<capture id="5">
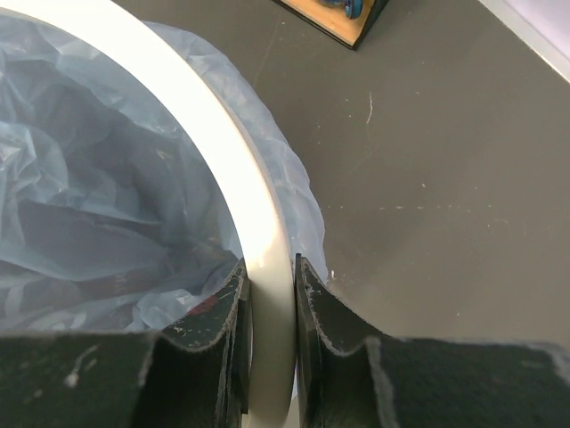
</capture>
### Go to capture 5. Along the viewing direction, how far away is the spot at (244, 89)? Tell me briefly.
Looks like 18.3 centimetres.

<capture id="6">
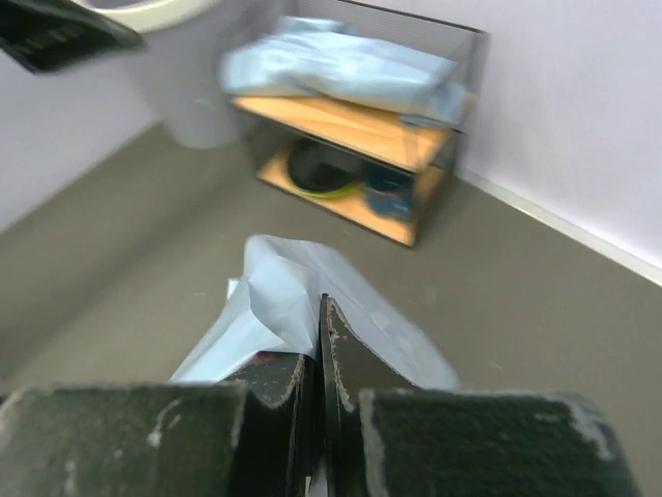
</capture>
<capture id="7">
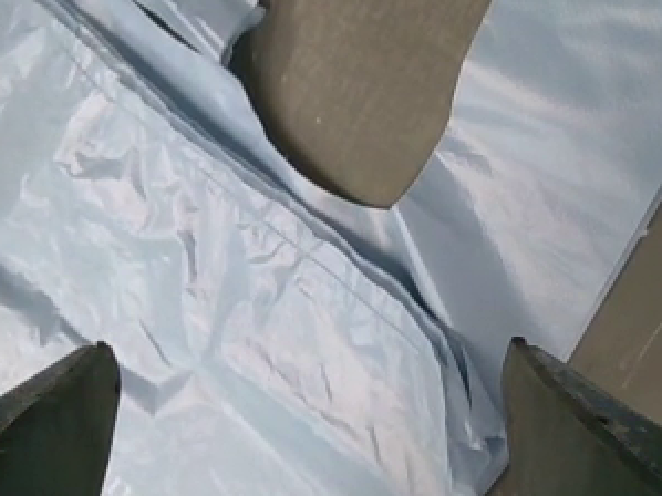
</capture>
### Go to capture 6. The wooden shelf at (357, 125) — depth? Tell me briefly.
Maybe 51.5 centimetres.

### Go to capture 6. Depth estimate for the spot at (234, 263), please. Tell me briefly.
63.2 centimetres or so.

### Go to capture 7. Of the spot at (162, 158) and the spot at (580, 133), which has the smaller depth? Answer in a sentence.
I'd say the spot at (580, 133).

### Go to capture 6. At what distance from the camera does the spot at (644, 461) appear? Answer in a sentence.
It's roughly 43.3 centimetres from the lens.

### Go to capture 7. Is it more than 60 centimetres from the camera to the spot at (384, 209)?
no

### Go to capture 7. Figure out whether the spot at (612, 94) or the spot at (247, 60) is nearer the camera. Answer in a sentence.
It looks like the spot at (612, 94) is nearer.

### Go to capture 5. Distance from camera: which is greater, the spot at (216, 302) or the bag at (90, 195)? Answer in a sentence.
The more distant is the bag at (90, 195).

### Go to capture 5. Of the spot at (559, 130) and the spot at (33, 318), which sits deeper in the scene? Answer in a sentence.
My answer is the spot at (559, 130).

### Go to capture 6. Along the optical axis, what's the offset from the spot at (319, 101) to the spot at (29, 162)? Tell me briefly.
Around 20.8 centimetres deeper.

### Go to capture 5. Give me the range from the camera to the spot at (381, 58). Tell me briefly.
About 45.1 centimetres from the camera.

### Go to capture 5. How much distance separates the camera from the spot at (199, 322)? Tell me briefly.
Somewhere near 8.1 centimetres.

